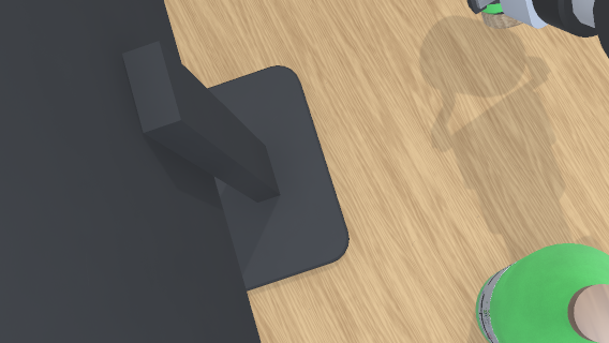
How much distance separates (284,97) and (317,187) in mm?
104

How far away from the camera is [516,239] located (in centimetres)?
62.7

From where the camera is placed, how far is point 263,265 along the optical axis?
661 mm

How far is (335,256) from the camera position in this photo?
2.129 feet

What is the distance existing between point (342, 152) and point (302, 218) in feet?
0.265

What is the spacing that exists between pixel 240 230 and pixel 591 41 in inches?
16.25

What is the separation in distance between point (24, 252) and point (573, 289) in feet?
0.883

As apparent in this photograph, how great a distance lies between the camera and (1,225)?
24.4 cm

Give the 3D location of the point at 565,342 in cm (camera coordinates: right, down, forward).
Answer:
(14.6, 9.6, 34.7)

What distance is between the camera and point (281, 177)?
677 millimetres

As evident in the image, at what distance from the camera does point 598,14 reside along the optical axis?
436 millimetres

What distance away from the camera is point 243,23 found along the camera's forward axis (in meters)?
0.732

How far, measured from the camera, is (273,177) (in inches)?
26.41

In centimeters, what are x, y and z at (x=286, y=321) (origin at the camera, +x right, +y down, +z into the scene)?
(-1.8, 15.1, 65.5)
